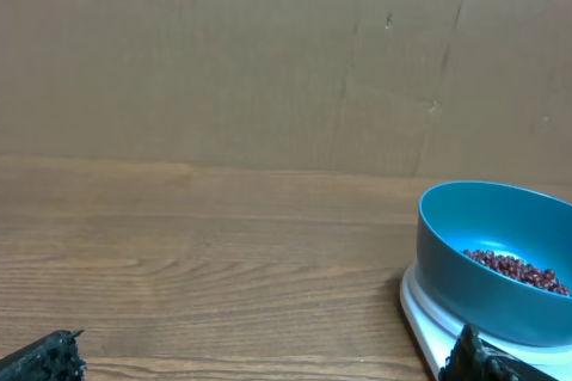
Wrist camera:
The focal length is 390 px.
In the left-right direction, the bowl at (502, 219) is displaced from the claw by 8.9 in to the right.
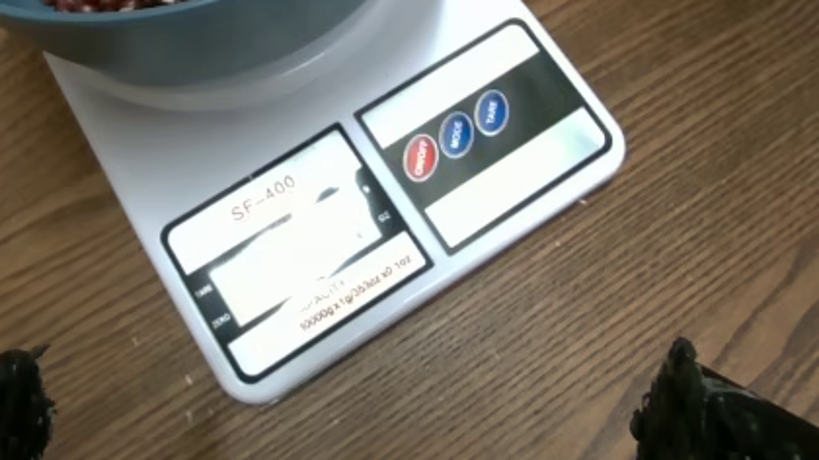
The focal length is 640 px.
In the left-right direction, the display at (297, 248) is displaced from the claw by 0.7 in to the left.
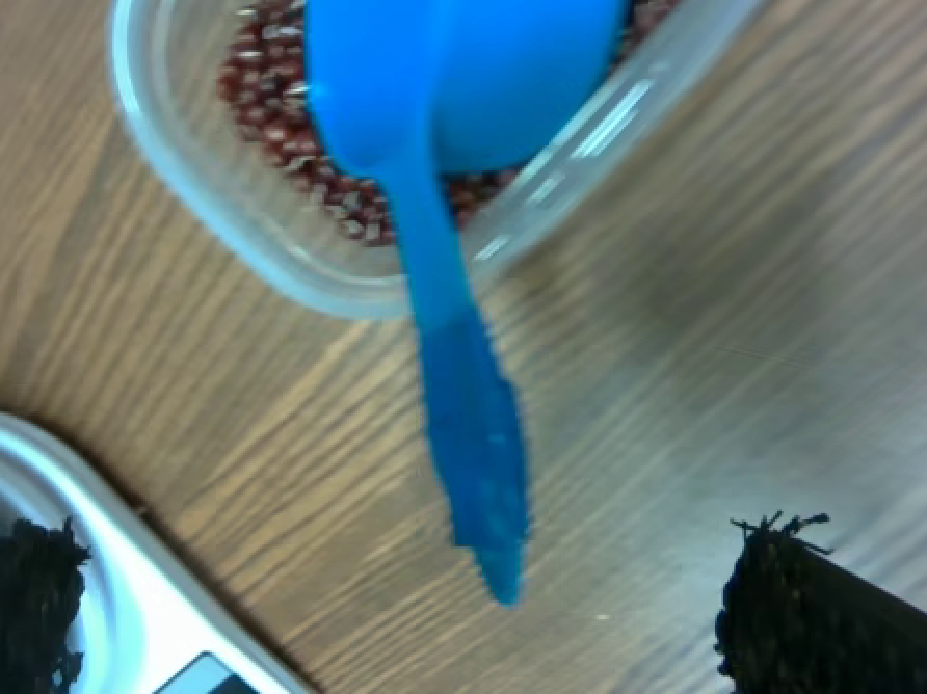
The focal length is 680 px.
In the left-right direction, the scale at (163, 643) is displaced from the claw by 4.0 in to the left.
